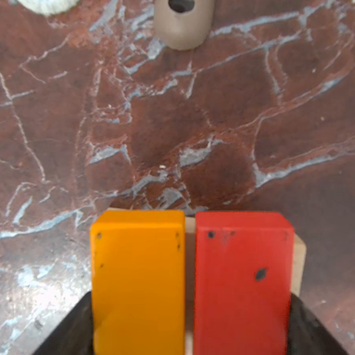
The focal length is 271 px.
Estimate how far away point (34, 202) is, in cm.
10.9
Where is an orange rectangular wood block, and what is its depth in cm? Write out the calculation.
Position in the image: (138, 282)
Edge pixels: (92, 299), (185, 299)
Apparent size = 185 - 92 = 93 px
Physical size ≈ 2.8 cm
Depth = focal length × physical size / apparent size = 271 × 2.8 / 93 = 8.2 cm
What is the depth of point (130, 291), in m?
0.08
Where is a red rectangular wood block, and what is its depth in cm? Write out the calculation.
Position in the image: (242, 282)
Edge pixels: (195, 299), (290, 300)
Apparent size = √((290 - 195)² + (300 - 299)²) = 95 px
Physical size ≈ 2.9 cm
Depth = focal length × physical size / apparent size = 271 × 2.9 / 95 = 8.3 cm
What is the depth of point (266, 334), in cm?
8.3
